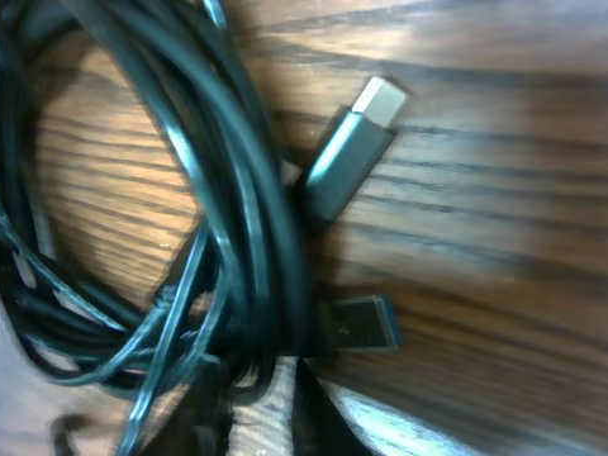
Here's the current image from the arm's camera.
- the point at [497, 317] depth (from camera): 8.1cm
- the point at [293, 295] depth (from camera): 8.5cm
- the point at [347, 367] depth (from camera): 9.8cm
- the point at [41, 426] depth (from camera): 17.6cm
- the point at [189, 58] depth (from camera): 7.7cm
